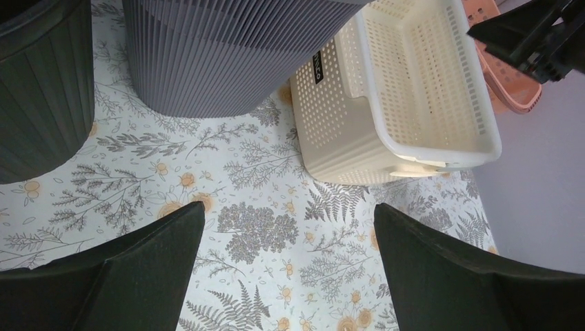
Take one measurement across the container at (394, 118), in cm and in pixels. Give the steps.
Real size ≈ 31.9 cm
Edge pixels: (294, 110), (481, 72)
Size in the image = √((481 - 294)² + (110 - 72)²) = 191 px
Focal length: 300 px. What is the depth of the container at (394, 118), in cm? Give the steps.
Distance = focal length · real size / size in the image = 300 · 31.9 / 191 = 50.1 cm
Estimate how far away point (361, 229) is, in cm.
54.4
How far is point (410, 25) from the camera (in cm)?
58.2
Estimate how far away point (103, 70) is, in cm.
40.1
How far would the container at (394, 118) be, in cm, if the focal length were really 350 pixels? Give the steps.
Distance = focal length · real size / size in the image = 350 · 31.9 / 191 = 58.5 cm
